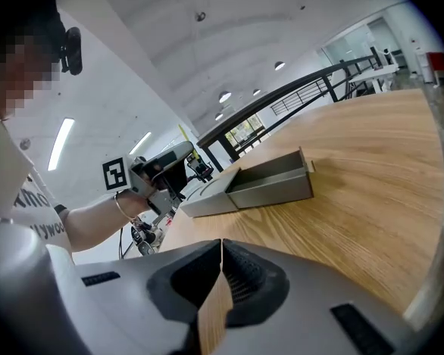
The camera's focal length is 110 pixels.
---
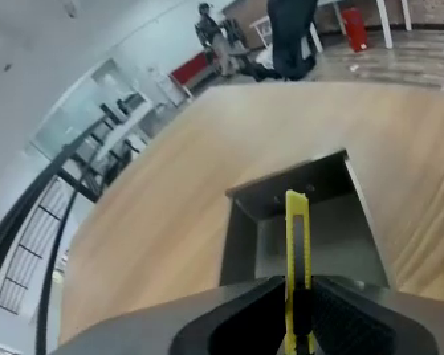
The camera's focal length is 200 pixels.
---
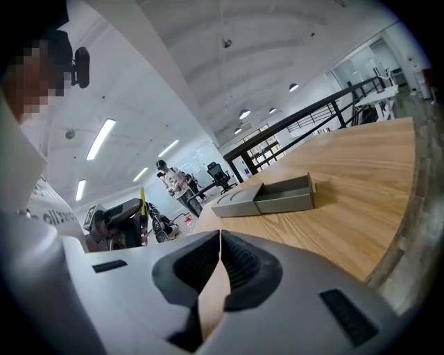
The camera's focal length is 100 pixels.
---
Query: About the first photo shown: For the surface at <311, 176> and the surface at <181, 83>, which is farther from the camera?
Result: surface at <181, 83>
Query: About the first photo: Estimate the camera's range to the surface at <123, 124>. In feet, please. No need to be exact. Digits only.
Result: 10
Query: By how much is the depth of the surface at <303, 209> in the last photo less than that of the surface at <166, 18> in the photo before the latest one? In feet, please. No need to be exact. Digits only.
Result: 13
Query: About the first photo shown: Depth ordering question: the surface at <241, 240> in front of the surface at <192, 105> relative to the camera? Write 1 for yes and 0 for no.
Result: 1
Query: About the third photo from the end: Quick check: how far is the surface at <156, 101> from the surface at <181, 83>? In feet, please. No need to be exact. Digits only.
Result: 3
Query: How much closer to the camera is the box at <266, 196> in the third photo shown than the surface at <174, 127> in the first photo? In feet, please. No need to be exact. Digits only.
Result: 14
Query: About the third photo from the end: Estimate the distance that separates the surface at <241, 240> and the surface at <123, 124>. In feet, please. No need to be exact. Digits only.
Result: 16
